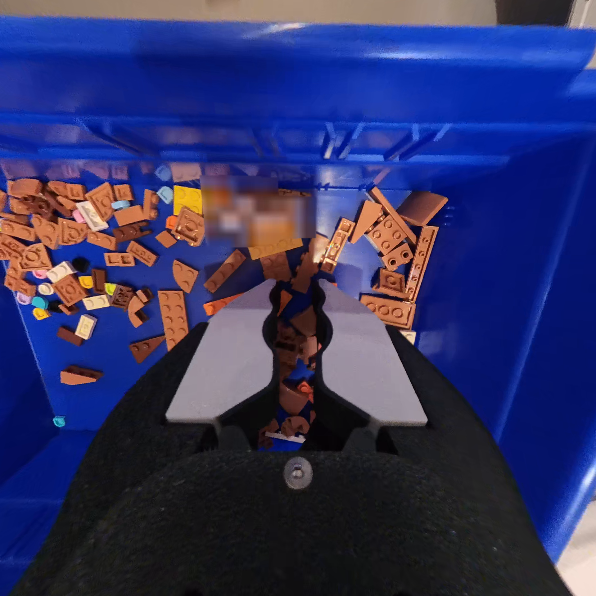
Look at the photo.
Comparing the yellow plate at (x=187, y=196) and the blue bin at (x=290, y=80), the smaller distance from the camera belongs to the blue bin.
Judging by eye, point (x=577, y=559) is 7.4 inches from the camera.
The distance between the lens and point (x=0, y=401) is 6.3 inches.
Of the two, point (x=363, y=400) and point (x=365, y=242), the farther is point (x=365, y=242).
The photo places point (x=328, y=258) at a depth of 5.9 inches.
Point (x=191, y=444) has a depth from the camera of 2.3 inches.
